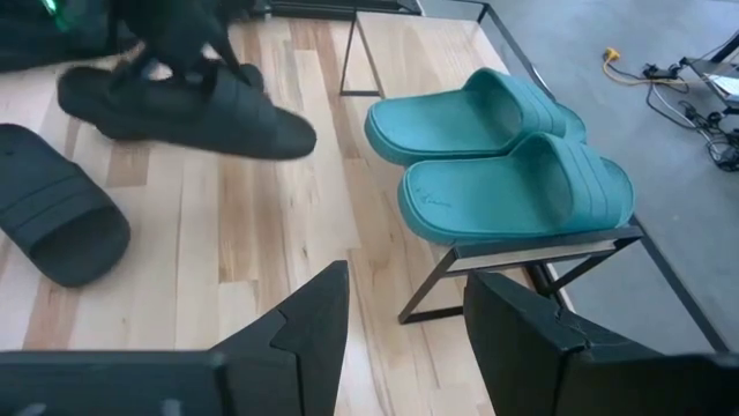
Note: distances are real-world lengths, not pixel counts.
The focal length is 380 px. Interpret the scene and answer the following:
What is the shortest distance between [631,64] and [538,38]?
28.68 inches

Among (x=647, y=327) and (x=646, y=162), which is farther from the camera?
(x=646, y=162)

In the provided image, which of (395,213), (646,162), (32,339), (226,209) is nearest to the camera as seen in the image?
(32,339)

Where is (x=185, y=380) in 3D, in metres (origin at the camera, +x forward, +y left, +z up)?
(0.036, 0.018, -0.017)

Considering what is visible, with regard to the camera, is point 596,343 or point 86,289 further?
point 86,289

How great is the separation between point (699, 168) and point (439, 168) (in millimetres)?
2634

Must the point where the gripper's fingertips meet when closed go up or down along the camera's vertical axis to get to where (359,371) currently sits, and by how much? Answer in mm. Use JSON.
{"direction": "down", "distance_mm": 159}

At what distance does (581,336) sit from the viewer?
0.06 m

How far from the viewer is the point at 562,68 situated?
2545 mm

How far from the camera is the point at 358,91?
66.4 cm

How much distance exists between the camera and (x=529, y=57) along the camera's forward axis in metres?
2.55

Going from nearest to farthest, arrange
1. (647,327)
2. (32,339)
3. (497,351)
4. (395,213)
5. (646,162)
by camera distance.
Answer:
1. (497,351)
2. (32,339)
3. (395,213)
4. (647,327)
5. (646,162)

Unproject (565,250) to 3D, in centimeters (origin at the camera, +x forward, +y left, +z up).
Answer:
(35.3, -18.4, -3.9)

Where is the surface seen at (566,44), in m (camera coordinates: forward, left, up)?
(2.751, -1.448, 1.214)

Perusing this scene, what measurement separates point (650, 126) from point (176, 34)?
284.3 centimetres

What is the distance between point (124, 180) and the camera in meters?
0.48

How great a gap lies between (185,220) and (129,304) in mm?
114

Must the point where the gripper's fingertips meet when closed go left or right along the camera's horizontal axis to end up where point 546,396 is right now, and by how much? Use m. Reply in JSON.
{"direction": "right", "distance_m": 0.020}

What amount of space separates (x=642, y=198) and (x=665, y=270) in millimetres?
430

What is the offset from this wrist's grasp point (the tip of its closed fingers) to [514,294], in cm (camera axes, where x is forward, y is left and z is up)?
(-2.7, -2.1, 0.0)

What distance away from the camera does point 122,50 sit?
59.8cm

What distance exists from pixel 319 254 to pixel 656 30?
13.074 feet

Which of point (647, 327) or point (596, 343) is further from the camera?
point (647, 327)

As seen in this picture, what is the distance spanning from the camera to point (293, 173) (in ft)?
1.76

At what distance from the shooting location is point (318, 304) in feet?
0.25

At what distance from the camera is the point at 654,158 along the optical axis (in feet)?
7.09

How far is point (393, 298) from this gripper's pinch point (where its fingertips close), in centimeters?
36.5
